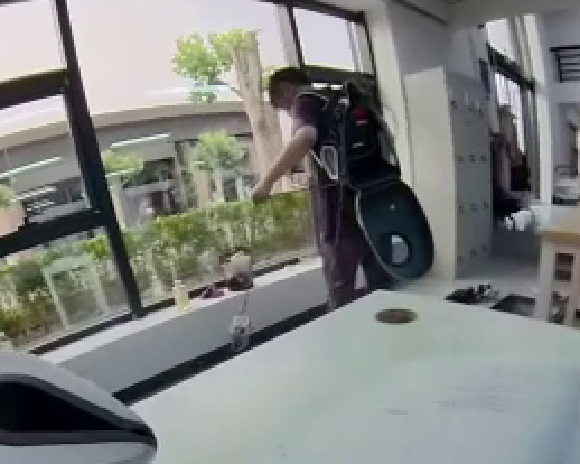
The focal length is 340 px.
Do you think the surface at x=79, y=162 or the surface at x=520, y=166 is closer to the camera? the surface at x=79, y=162
Figure out the depth difference between the surface at x=466, y=187 and the closer surface at x=148, y=135
Use centimeters. 98cm
does the surface at x=231, y=312 exceed 400cm in distance from the camera no
What's the range from the camera to the surface at x=137, y=245, in centimeters? 207cm
Tell me the distance between the camera and the surface at x=66, y=158. Use centimeters. 179cm
What's the 3D distance the surface at x=520, y=166 to the surface at x=231, y=312, in centimeters? 411cm
